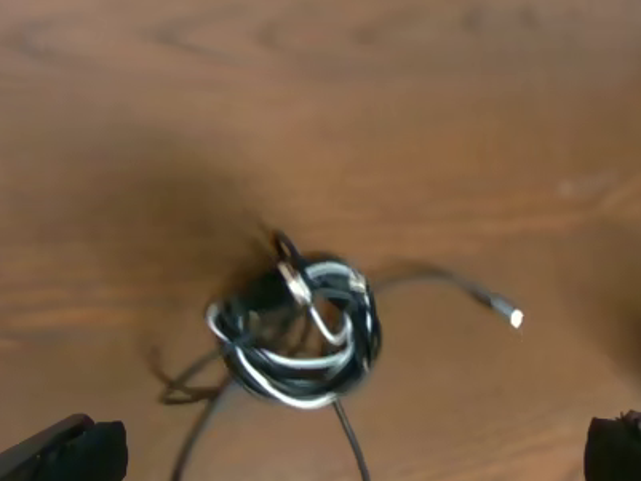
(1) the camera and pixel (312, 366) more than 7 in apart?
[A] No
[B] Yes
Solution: [B] Yes
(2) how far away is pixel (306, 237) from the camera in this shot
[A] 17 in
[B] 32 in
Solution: [A] 17 in
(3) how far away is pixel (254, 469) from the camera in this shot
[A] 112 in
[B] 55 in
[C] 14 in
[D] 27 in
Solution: [C] 14 in
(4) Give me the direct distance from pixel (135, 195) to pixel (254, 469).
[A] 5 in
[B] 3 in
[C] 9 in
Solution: [C] 9 in
